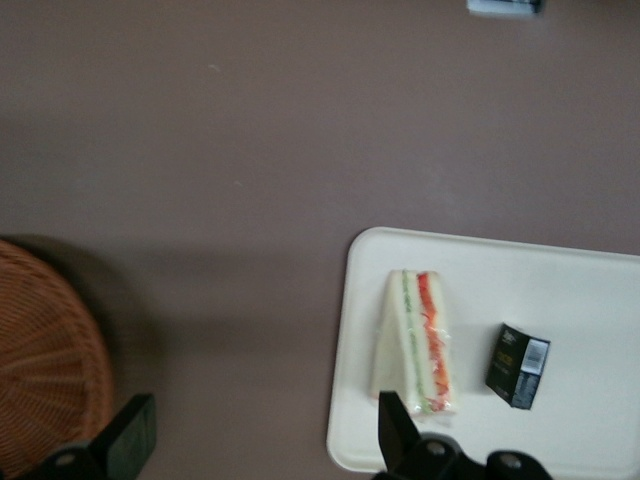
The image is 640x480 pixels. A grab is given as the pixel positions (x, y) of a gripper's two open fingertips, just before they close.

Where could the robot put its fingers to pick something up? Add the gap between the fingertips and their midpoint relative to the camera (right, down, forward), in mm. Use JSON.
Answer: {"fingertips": [[498, 403], [526, 322]], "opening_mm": 90, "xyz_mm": [198, 123, 401]}

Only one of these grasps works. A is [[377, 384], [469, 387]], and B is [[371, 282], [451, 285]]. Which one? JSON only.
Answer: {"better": "A", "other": "slips"}

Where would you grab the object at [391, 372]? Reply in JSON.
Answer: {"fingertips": [[386, 407], [474, 371]]}

